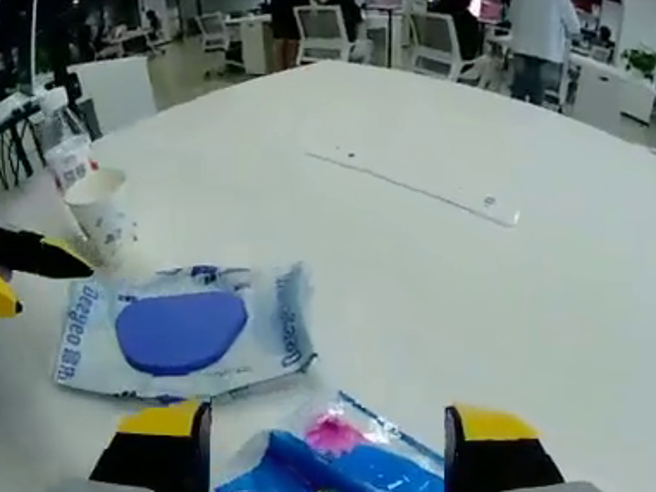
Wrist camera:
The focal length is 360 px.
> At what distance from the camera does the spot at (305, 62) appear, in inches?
108.6
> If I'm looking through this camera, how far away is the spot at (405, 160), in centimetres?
48.5
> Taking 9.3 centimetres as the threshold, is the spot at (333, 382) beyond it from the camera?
Yes
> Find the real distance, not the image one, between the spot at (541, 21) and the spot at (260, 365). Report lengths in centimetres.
266.7
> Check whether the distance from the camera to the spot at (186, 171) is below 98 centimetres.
Yes
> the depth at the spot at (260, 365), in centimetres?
22.8
